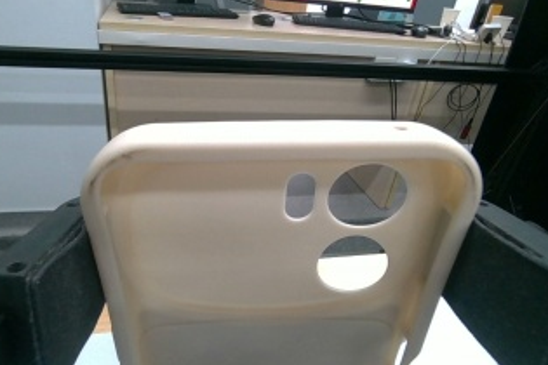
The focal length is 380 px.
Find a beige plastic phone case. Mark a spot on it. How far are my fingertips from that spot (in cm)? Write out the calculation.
Where the fingertips would meet: pixel (267, 209), depth ~ 11.2 cm
Beige plastic phone case: pixel (235, 324), depth ~ 8.8 cm
Ahead = object depth - fingertip depth = 8.8 - 11.2 = -2.4 cm
Right of the fingertips ~ -1.0 cm
Down from the fingertips ~ 2.6 cm
Straight-line distance = sqrt(ahead**2 + right**2 + down**2) = sqrt((-2.4)**2 + (-1.0)**2 + 2.6**2) = 3.7 cm
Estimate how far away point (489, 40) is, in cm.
144.7
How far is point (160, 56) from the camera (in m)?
0.925
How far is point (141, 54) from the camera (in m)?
0.919
